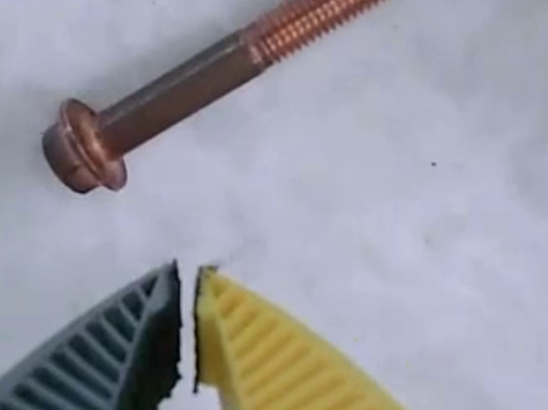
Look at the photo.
The depth of the copper bolt near column 216, row 75 is 145 millimeters.
Measured from the camera, the surface at column 162, row 175 is 167 millimeters away.
Of the surface at column 367, row 354 and the surface at column 488, row 78, the one with the larger depth is the surface at column 367, row 354.
Seen from the camera, of the surface at column 299, row 300 and the surface at column 218, row 88 the further one is the surface at column 299, row 300.
The surface at column 396, row 57 has a depth from the camera of 157 millimeters.
The surface at column 466, row 136 is at a depth of 168 millimeters.
